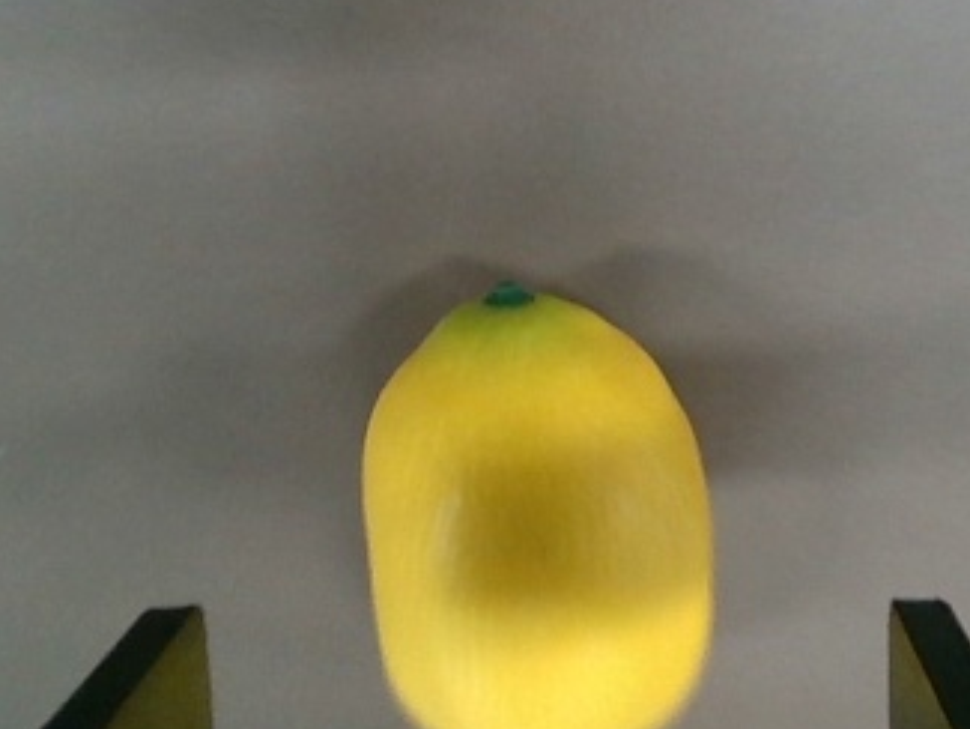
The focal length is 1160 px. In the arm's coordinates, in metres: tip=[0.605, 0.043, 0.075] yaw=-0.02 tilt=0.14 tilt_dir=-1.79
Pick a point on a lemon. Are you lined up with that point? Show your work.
Lemon: pixel (535, 473)
Where the gripper would land: (560, 540)
Gap right in the picture: about -0.004 m
Gap up in the picture: about 0.010 m
Picture right, in the arm's axes = (cos(yaw), sin(yaw)) = (cos(-0.02), sin(-0.02)) = (1.000, -0.020)
Picture up, in the arm's axes = (-sin(yaw), cos(yaw)) = (0.020, 1.000)
Move = gap right * picture right + gap up * picture up = -0.004 * (1.000, -0.020) + 0.010 * (0.020, 1.000) = (-0.004, 0.010) m
Goal = tip + move = (0.605, 0.043) + (-0.004, 0.010) = (0.601, 0.053) m
Distance to move = sqrt((-0.004)^2 + 0.010^2) = 0.011 m
Lined up (within 0.02 m)? 0.011 < 0.02, so yes
